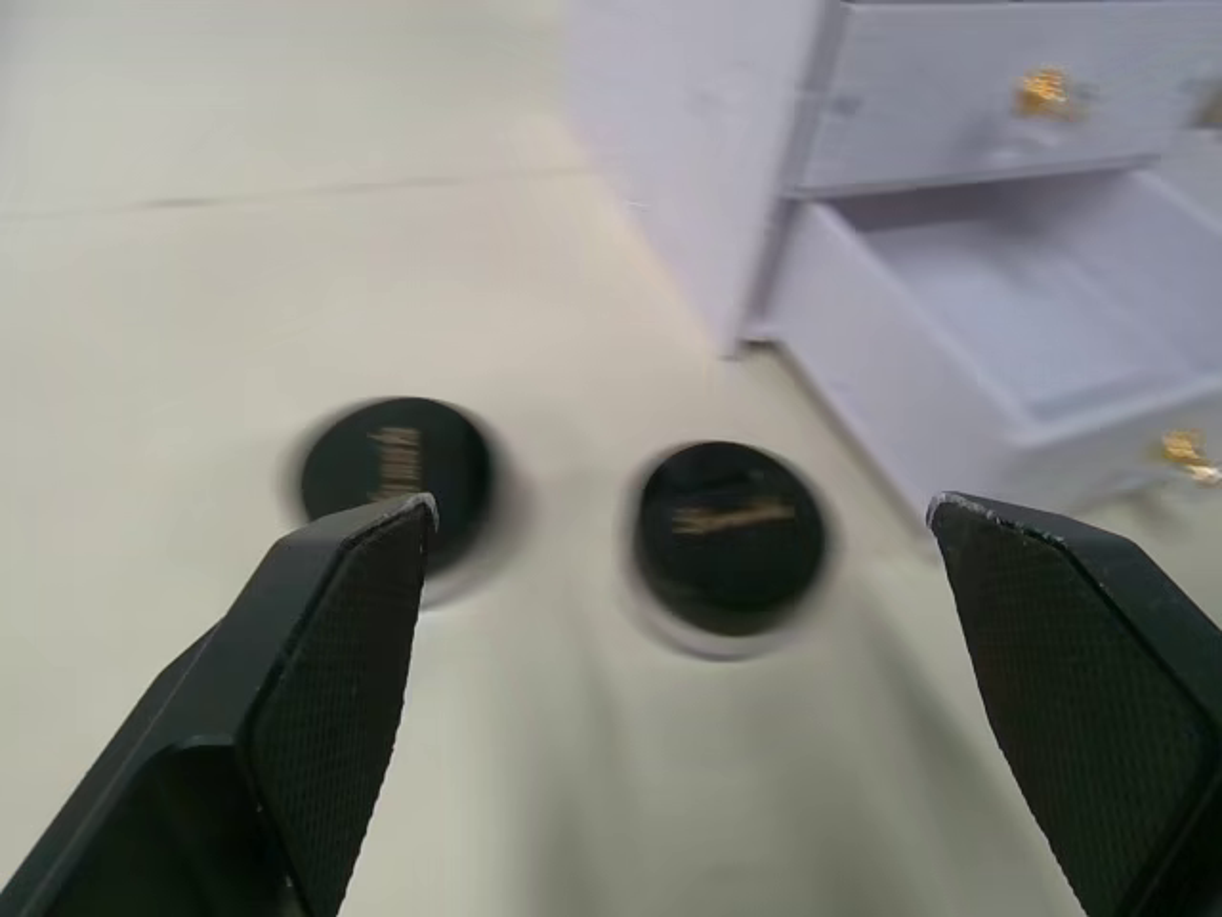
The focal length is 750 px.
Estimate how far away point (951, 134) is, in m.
0.22
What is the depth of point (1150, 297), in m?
0.28
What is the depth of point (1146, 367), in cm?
27.8
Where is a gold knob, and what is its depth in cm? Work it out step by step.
Position in the image: (1041, 96)
Edge pixels: (1049, 67), (1049, 117)
Span in pixels = 117 - 67 = 50 px
Physical span ~ 1.5 cm
Depth = focal length * physical span / span in pixels = 750 * 1.5 / 50 = 22.5 cm
